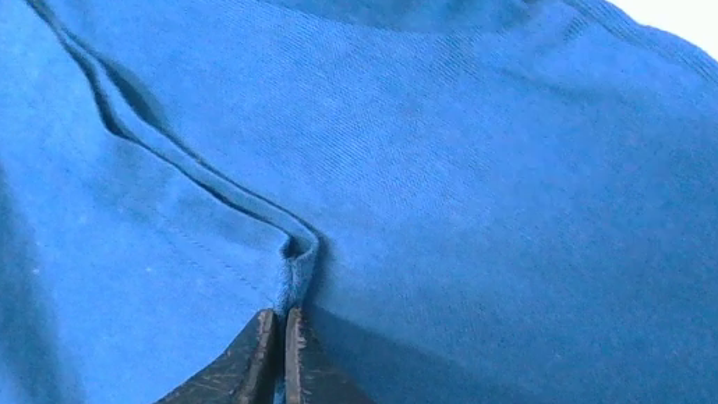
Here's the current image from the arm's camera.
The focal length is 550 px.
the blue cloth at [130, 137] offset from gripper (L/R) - Left: 47 mm.
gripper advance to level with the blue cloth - 52 mm.
